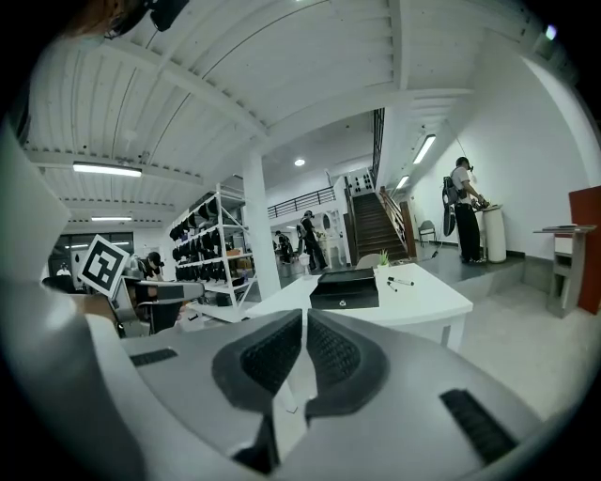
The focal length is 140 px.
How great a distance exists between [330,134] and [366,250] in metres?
5.760

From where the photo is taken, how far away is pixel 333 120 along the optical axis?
65.77 inches

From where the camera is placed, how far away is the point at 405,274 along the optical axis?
0.641m

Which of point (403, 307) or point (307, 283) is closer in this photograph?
point (403, 307)

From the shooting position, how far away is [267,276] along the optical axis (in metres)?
2.003

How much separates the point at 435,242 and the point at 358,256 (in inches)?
104.05

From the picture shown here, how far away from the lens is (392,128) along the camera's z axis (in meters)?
2.028

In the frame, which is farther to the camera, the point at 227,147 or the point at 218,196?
the point at 227,147

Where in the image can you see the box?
(346, 289)

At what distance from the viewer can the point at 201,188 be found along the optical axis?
113.89 inches

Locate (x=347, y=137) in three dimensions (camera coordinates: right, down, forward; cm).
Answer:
(226.5, -522.2, 613.0)

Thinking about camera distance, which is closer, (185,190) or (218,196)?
(218,196)

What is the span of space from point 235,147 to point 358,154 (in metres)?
6.481

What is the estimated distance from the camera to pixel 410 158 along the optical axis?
3.153 meters

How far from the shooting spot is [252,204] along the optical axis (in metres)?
2.041

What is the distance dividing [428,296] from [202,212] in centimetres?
239.1

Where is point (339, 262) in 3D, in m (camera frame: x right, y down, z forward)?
(1.006, 0.629, 3.859)

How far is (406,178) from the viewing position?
3.863m
